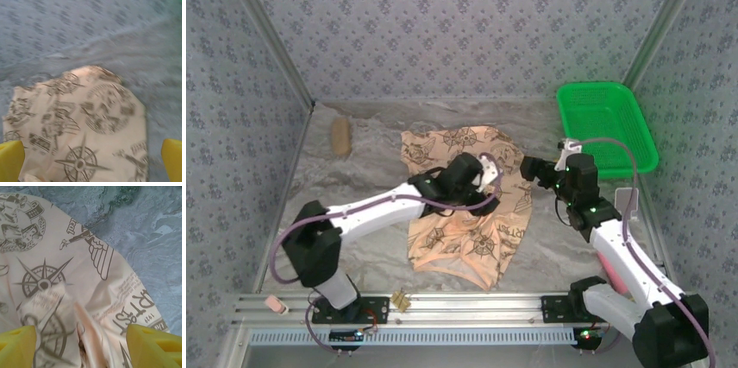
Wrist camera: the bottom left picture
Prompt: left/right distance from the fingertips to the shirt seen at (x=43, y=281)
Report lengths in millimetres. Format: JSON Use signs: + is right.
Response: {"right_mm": -61}

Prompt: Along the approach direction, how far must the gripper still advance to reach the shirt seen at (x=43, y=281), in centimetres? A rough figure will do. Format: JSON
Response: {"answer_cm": 15}

